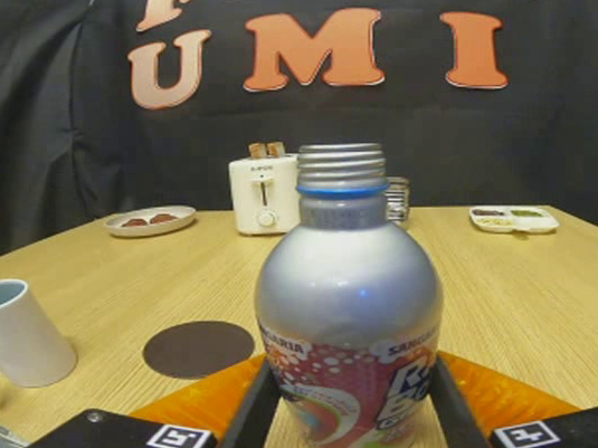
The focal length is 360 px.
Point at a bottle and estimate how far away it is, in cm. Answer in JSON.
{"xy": [349, 318], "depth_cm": 10.1}
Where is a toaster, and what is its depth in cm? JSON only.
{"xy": [264, 193], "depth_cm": 66.0}
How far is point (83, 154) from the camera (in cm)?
99.4
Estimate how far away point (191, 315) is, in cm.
34.1
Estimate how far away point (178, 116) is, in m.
0.976
